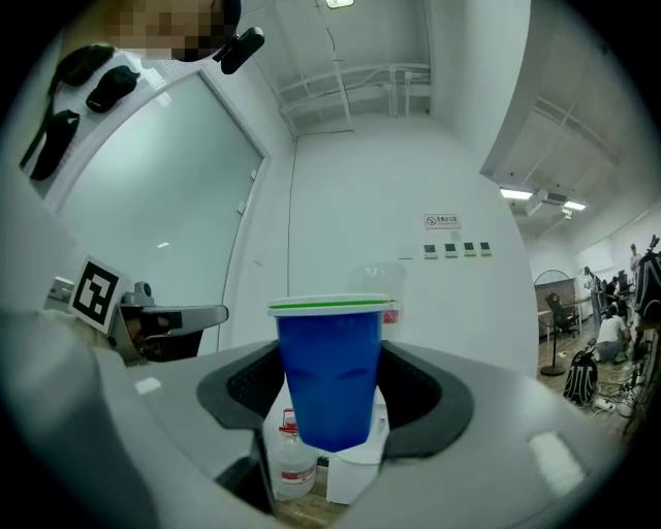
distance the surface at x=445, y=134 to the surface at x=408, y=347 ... 85.1 in
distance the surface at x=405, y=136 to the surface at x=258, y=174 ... 57.9 in
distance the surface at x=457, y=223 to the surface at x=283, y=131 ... 74.6 in
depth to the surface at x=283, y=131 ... 54.6 in
